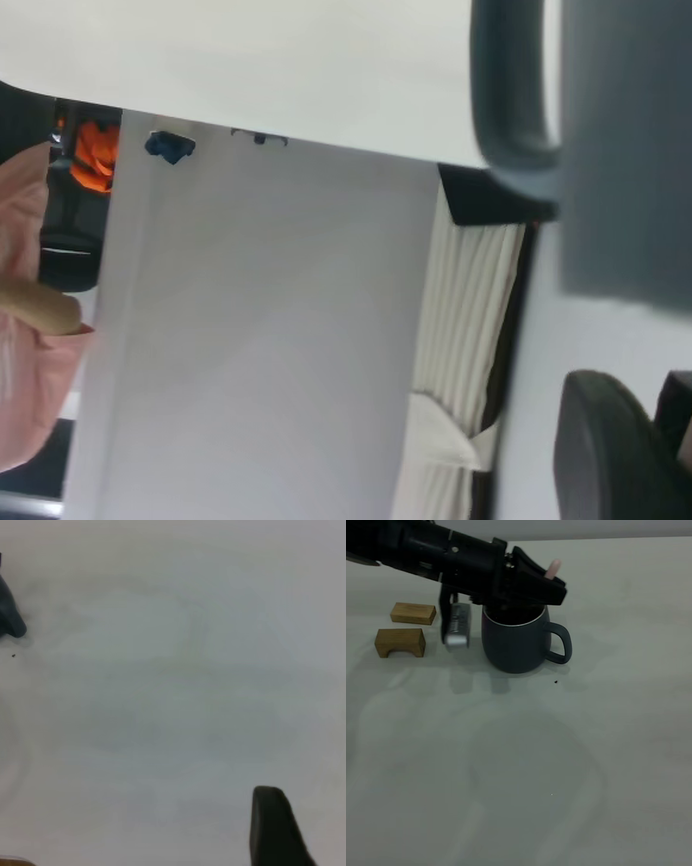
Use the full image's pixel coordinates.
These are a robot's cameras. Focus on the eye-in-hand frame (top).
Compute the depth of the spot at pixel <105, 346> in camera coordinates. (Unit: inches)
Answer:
58.5
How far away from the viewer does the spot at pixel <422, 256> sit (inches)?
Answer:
57.9
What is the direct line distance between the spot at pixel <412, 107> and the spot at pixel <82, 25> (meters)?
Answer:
0.189
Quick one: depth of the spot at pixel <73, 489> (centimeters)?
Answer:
149.2
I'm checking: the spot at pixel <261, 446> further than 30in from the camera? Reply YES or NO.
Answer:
YES
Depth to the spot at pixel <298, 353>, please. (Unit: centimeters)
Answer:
148.3
